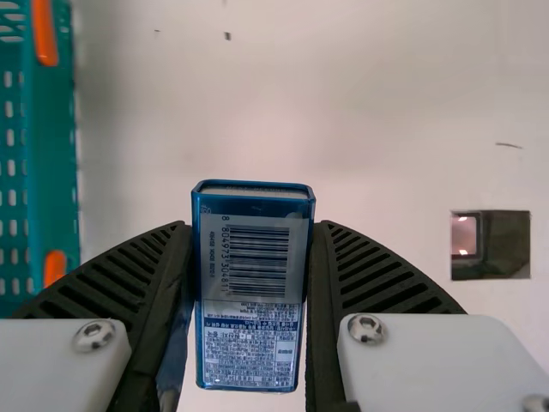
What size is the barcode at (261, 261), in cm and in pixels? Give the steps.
Real span ≈ 1.9 cm
Endpoints: (229, 260), (286, 262)
Span in pixels = √((286 − 229)² + (262 − 260)²) = 57 px
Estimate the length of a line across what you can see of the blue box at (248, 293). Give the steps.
Real span ≈ 7.7 cm
Endpoints: (243, 389), (254, 182)
Span in pixels = √((254 − 243)² + (389 − 182)²) = 207 px
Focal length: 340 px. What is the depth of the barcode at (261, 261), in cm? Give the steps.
Depth = focal length × real span / span in pixels = 340 × 1.9 / 57 = 11.3 cm
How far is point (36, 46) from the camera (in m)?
0.212
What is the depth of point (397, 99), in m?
0.286
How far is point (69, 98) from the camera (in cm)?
26.4
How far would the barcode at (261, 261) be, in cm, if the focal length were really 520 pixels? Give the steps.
Depth = focal length × real span / span in pixels = 520 × 1.9 / 57 = 17.3 cm
